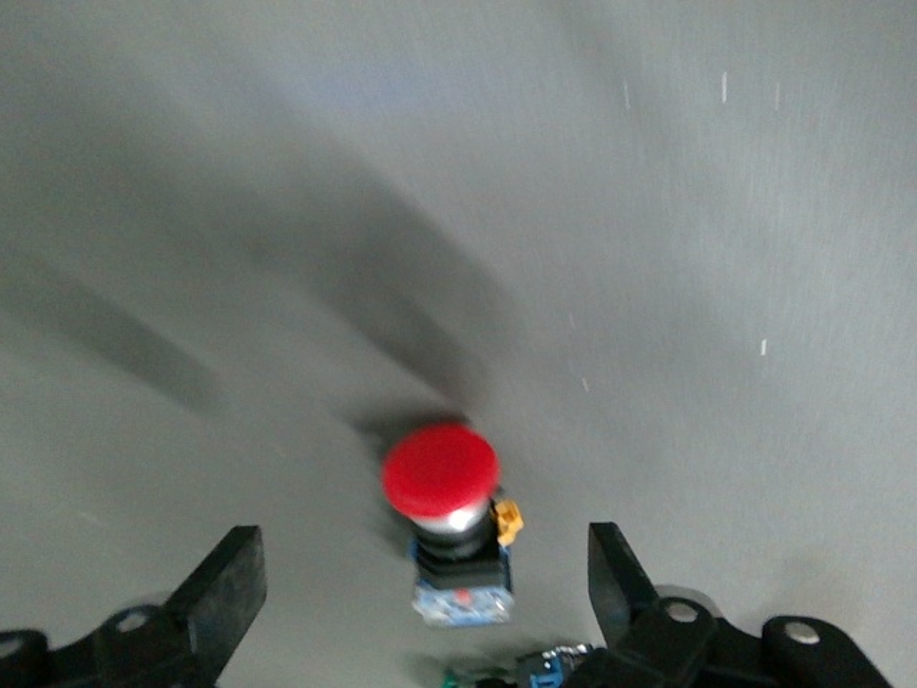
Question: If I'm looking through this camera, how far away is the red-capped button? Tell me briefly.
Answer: Roughly 7.1 in from the viewpoint.

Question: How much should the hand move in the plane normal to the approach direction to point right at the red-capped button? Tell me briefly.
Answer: 0.1 in to the right and 0.9 in up, roughly.

